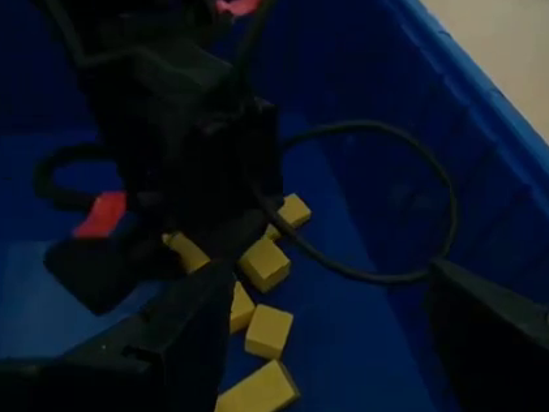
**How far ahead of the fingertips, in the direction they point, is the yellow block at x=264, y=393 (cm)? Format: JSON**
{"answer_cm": 14.3}

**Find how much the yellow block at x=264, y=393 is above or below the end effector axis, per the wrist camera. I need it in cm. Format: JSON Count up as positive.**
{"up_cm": -18.0}

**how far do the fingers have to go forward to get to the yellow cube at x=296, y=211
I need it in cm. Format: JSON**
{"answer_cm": 28.9}

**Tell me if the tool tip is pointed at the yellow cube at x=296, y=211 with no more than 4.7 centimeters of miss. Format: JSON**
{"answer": false}

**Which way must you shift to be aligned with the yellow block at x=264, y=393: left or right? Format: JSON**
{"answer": "left"}

